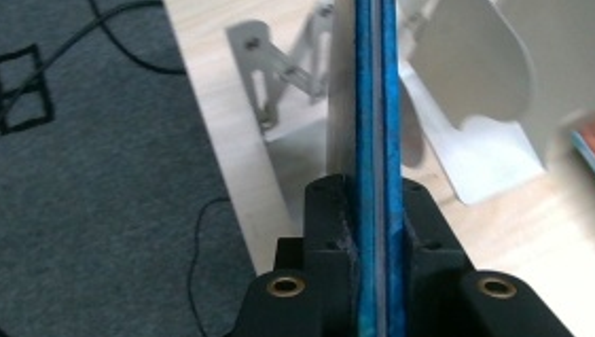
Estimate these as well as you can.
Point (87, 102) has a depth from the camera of 44 inches.
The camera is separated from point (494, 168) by 16 inches.
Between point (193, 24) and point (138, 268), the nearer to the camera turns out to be point (193, 24).
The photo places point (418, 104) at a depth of 16 inches.
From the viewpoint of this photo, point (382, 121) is 3 inches away.
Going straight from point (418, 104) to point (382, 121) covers 14 inches.
